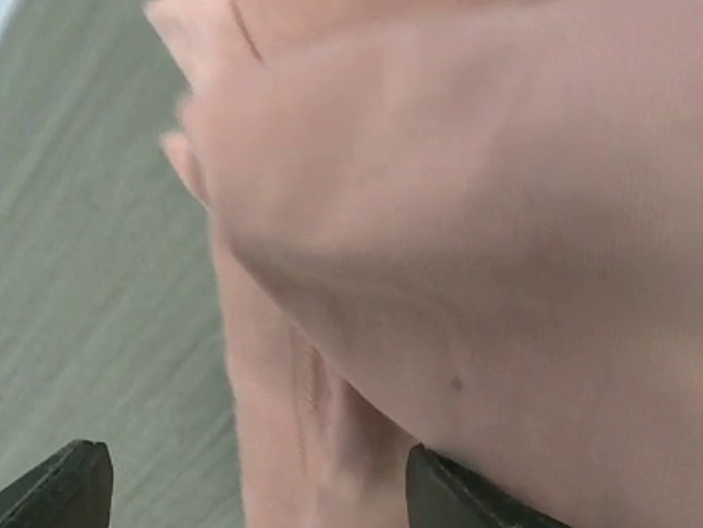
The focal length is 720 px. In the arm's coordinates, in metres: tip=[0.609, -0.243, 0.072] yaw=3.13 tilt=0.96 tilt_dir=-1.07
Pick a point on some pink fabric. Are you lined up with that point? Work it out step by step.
Pink fabric: pixel (524, 176)
Going straight down, the gripper lands at: (322, 440)
Offset right in the image ≈ 0.054 m
Offset up in the image ≈ 0.052 m
Image right, in the arm's axes = (cos(yaw), sin(yaw)) = (cos(3.13), sin(3.13)) = (-1.000, 0.012)
Image up, in the arm's axes = (-sin(yaw), cos(yaw)) = (-0.012, -1.000)
Move = offset right × image right + offset up × image up = 0.054 × (-1.000, 0.012) + 0.052 × (-0.012, -1.000) = (-0.055, -0.051) m
New position = tip + move = (0.609, -0.243) + (-0.055, -0.051) = (0.554, -0.294) m
Distance to move = √((-0.055)² + (-0.051)²) = 0.075 m
Lined up (within 0.02 m)? 0.075 ≥ 0.02, so no
